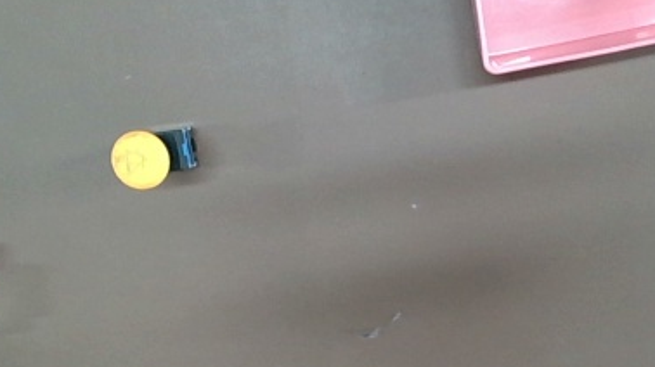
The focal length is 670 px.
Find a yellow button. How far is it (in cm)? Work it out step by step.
Pixel: (141, 160)
Edges: (140, 130), (140, 189)
Size in pixels = 189 − 130 = 59 px
Physical size ≈ 3.9 cm
Distance from the camera = focal length × physical size / size in pixels = 670 × 3.9 / 59 = 44.3 cm
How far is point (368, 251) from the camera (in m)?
0.535
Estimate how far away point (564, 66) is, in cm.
48.7
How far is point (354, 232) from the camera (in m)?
0.532
